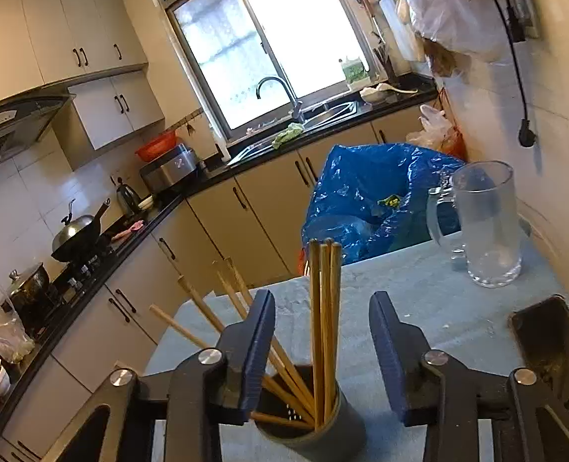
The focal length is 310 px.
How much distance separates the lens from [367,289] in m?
0.456

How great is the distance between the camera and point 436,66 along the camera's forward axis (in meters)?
0.755

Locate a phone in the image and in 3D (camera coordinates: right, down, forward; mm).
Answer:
[559, 357], at (275, 136, 196)

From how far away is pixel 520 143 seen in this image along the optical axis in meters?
0.428

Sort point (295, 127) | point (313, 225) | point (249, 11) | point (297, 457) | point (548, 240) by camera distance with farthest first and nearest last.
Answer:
point (249, 11) > point (295, 127) > point (313, 225) > point (548, 240) > point (297, 457)

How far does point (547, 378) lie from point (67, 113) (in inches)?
81.70

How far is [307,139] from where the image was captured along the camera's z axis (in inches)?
54.12

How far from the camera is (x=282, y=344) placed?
44.2 cm

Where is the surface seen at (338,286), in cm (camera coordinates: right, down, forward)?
(3.8, 4.0, 21.5)

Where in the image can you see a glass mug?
(487, 226)

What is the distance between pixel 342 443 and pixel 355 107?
4.936ft

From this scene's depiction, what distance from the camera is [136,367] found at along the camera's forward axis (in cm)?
108.8

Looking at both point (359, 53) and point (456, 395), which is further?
point (359, 53)

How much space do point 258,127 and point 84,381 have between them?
71.96 inches

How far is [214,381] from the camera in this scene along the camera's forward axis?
0.246 ft

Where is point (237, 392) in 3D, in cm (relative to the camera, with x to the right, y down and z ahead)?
(-1.3, 4.3, 7.2)

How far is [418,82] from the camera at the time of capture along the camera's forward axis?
1.270m

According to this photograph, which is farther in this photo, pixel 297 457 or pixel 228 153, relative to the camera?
pixel 228 153

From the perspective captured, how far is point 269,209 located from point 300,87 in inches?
34.37
